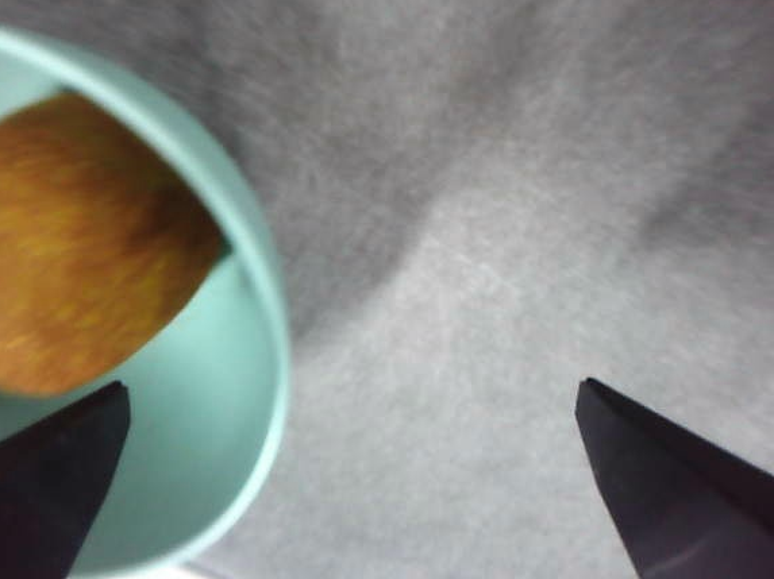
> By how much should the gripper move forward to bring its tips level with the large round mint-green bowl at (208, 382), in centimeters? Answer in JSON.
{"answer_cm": 3.3}
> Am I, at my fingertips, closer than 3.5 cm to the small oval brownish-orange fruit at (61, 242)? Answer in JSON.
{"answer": false}
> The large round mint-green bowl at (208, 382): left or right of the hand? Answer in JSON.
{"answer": "left"}
